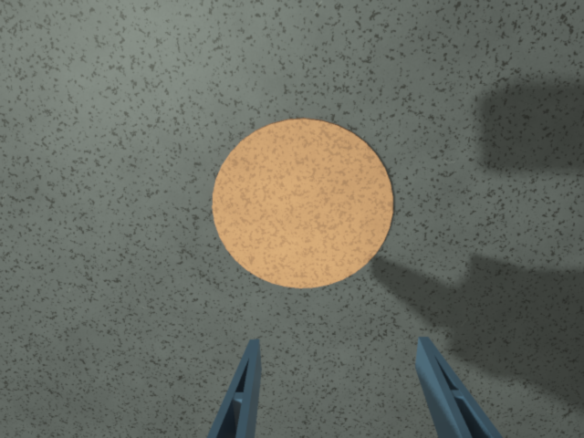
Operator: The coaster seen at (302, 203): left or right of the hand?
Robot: Left for the coaster seen at (302, 203).
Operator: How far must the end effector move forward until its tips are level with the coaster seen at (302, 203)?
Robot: Something like 0.106 m.
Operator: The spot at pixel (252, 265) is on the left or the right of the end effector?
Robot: The answer is left.
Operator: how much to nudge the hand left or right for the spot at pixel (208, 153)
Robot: Approximately 0.061 m left.
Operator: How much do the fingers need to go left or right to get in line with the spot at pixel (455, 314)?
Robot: Approximately 0.085 m right.
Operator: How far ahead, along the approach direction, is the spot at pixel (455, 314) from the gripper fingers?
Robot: 0.107 m in the pointing direction.
